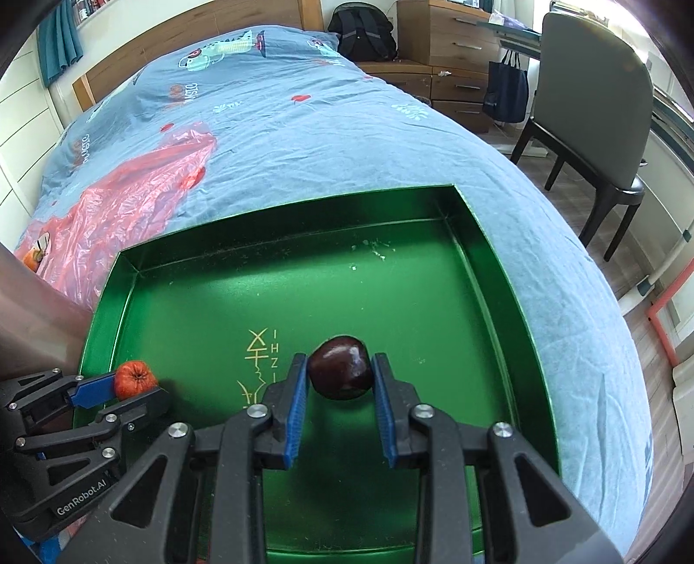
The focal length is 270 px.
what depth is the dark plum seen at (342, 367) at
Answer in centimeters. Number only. 10.2
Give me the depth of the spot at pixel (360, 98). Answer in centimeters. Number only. 40.3
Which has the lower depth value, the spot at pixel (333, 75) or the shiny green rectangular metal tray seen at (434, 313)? shiny green rectangular metal tray seen at (434, 313)
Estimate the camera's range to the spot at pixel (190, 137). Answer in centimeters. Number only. 36.6
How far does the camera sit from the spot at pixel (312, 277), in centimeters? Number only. 18.0
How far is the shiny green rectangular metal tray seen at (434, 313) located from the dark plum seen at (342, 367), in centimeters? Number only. 7.9
